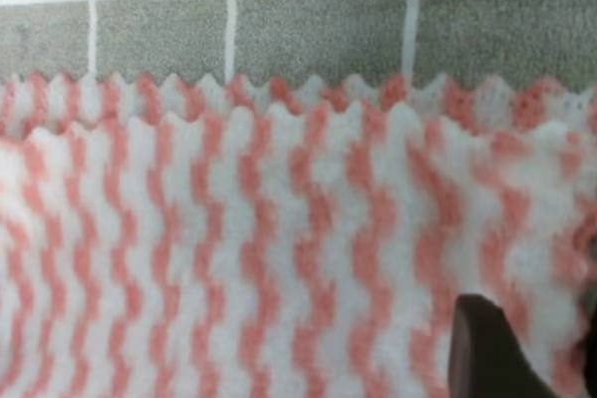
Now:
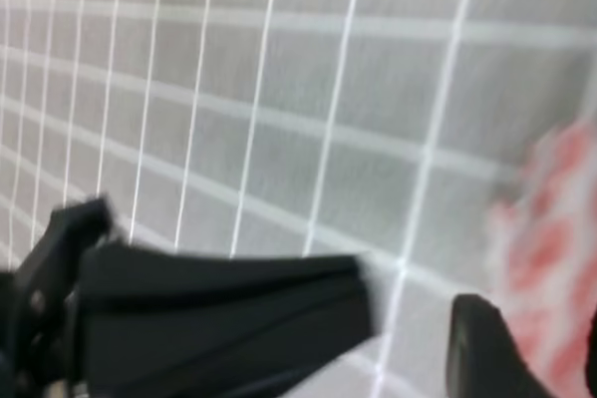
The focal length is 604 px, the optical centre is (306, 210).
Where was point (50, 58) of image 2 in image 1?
out of view
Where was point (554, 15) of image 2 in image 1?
out of view
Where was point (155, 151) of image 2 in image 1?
out of view
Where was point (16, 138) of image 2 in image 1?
out of view
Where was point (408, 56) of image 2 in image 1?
out of view
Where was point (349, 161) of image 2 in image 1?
out of view
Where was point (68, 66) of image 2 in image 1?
out of view
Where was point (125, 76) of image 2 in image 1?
out of view
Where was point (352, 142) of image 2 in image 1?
out of view
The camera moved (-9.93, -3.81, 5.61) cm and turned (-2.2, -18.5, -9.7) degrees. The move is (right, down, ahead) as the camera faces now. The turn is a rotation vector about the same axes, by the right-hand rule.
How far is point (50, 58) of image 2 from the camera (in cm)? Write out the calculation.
Match in image 1: out of view, so can't triangulate
Estimated depth ~ 40.6 cm
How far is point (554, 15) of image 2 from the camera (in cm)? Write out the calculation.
Match in image 1: out of view, so can't triangulate
Estimated depth ~ 16.6 cm
